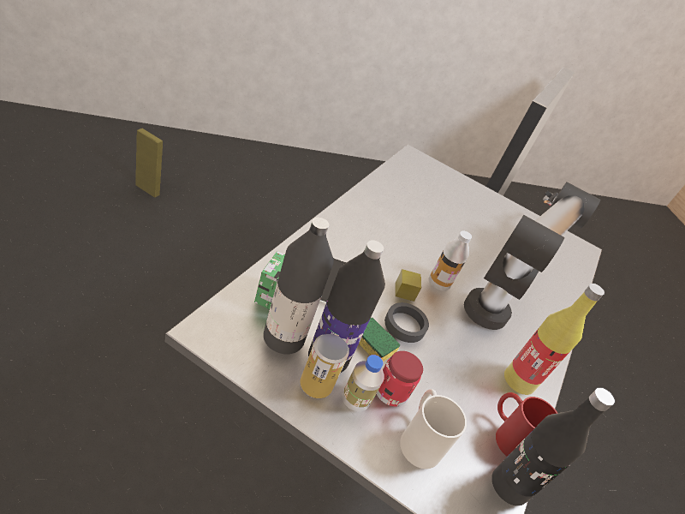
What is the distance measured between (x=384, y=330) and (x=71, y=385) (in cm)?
129.5

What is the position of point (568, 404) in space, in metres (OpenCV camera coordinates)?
(1.041, 0.679, 2.447)

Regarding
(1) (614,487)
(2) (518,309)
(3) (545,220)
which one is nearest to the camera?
(3) (545,220)

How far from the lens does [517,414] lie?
1.00m

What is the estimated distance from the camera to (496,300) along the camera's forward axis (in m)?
1.26

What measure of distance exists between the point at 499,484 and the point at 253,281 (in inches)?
25.39

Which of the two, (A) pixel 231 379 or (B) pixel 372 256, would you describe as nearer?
(B) pixel 372 256

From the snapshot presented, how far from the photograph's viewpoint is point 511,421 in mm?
1020

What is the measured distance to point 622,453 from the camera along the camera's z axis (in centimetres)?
232.2

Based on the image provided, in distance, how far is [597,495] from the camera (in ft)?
6.99

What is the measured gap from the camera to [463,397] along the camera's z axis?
3.671ft

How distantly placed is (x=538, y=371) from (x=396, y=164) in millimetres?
872

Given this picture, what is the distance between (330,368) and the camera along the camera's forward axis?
95.1cm

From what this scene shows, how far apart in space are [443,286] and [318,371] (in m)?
0.50

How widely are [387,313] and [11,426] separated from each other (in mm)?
1338

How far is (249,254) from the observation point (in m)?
2.59

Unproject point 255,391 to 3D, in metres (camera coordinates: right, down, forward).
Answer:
(-0.162, 0.250, 0.993)

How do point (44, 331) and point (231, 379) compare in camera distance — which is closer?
point (231, 379)

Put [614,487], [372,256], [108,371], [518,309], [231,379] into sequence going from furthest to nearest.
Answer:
[614,487] > [108,371] > [518,309] > [231,379] > [372,256]

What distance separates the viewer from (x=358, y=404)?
1.01 metres

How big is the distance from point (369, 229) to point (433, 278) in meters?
0.23

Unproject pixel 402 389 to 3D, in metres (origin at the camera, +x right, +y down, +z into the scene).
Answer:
(0.114, 0.250, 1.007)

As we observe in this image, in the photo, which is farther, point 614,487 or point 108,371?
point 614,487
